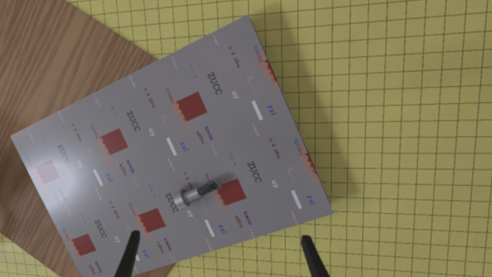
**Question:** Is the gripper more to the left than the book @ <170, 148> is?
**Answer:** No

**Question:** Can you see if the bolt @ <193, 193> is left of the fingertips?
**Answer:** Yes

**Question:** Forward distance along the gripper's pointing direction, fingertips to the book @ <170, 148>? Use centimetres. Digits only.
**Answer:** 11.7

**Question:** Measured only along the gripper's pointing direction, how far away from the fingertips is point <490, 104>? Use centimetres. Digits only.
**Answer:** 10.0

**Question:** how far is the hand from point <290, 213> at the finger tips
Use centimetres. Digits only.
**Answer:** 11.8

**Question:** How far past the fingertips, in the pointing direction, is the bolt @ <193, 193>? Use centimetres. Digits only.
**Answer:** 9.3

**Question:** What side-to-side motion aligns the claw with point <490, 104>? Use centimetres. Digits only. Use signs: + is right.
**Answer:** 19.6

